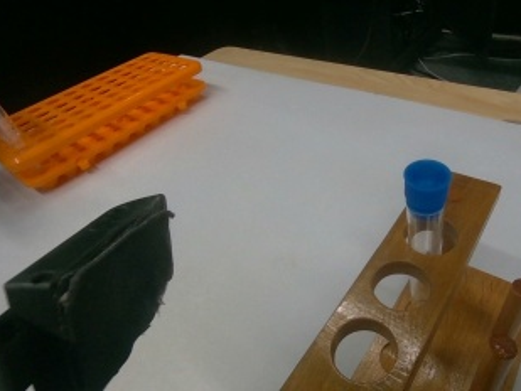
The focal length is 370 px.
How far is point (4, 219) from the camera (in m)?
0.36
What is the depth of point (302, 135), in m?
0.39
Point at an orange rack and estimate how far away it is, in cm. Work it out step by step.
Location: (80, 125)
Opposite edges: (3, 165), (193, 77)
Size in the image = sqrt((193 - 3)**2 + (165 - 77)**2) = 209 px
Real size ~ 22.2 cm
Distance from the camera = focal length * real size / size in the image = 370 * 22.2 / 209 = 39.3 cm
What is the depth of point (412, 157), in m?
0.34
